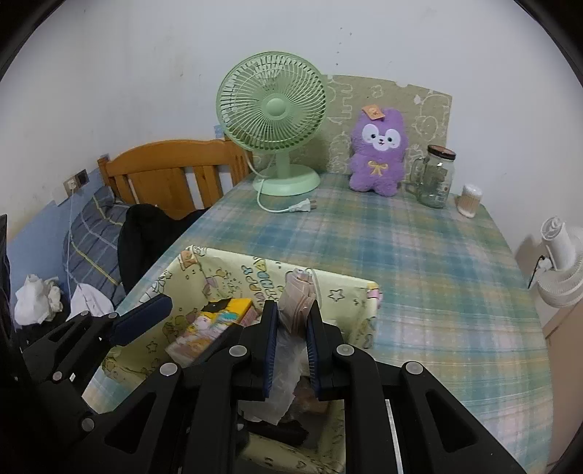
(1) Say whether the point at (x=187, y=388) is located less than 1 in from the camera that shot this.
Solution: no
(2) How far is the point at (x=323, y=85) away from the point at (x=478, y=260)? Measure in inches. No need to be exact.
Solution: 17 in
(3) Compare the depth of the point at (x=364, y=396) and the point at (x=279, y=326); which is closer to the camera?
Solution: the point at (x=364, y=396)
(4) Quick one: depth of the point at (x=478, y=260)? Measure in inches. No need to be exact.
Solution: 12 in
(5) Who is nearer to the camera, the point at (x=323, y=85) or the point at (x=139, y=116)?
Solution: the point at (x=323, y=85)
(6) Any idea how far the point at (x=364, y=396) is from the point at (x=412, y=359)? Measure in inches. No need to be exact.
Solution: 8 in
(7) Need depth of the point at (x=412, y=359) from the camera. Measure in inches. No need to be exact.
Solution: 8 in
